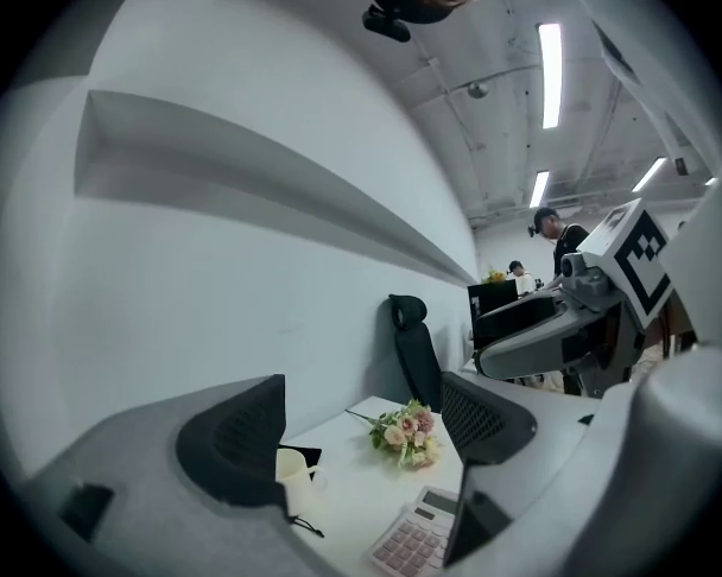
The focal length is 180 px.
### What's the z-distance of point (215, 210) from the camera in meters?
roughly 0.353 m

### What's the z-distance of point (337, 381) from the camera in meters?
roughly 0.583 m

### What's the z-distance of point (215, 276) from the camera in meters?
roughly 0.352 m

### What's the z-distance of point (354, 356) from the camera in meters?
roughly 0.665 m

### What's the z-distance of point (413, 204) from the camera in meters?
roughly 0.917 m

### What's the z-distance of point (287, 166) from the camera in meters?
roughly 0.416 m

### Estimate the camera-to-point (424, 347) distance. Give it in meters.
roughly 0.910 m

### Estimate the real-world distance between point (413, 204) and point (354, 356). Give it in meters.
roughly 0.832 m

